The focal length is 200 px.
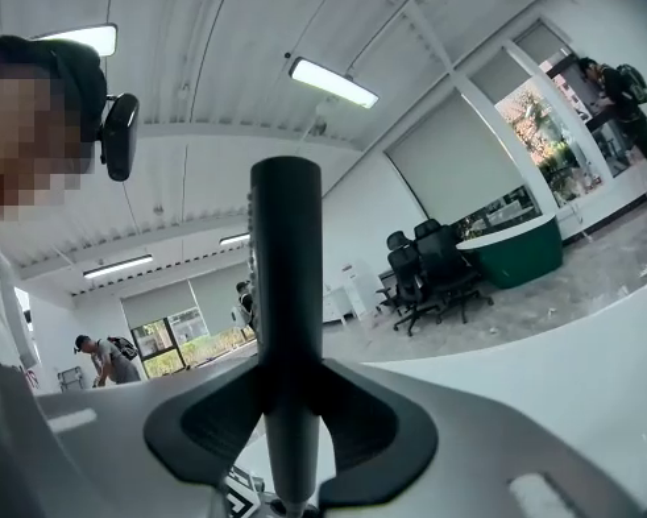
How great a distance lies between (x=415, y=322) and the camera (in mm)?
2486

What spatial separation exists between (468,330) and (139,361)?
5551 millimetres

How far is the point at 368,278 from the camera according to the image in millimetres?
3861

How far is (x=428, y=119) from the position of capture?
2567 mm

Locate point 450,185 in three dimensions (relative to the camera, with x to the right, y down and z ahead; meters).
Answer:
(1.938, -1.107, 2.722)

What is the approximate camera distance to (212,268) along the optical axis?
167.24 inches

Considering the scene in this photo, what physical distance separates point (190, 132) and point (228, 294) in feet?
11.858

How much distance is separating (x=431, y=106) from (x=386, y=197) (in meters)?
1.604

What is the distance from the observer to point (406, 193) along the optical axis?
3096 mm

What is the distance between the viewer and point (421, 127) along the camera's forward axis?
2.690 meters

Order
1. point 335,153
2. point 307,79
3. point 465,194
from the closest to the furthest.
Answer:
point 307,79 → point 465,194 → point 335,153

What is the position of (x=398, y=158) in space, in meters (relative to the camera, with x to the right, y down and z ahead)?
(1.298, -1.679, 3.116)

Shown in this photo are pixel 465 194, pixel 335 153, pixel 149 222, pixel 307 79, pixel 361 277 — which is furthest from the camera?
pixel 361 277

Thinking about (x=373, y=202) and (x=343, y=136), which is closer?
(x=343, y=136)

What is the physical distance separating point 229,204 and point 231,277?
1.970 metres

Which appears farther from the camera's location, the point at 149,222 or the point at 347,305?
the point at 347,305

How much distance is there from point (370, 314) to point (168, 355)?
4372 millimetres

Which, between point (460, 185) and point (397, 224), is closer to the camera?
point (460, 185)

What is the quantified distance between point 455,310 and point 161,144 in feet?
11.575

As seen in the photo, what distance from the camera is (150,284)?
3.310m

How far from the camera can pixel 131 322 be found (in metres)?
2.868

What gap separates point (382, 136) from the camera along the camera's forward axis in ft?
9.864

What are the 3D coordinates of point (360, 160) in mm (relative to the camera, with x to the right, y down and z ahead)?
(697, -1781, 3400)
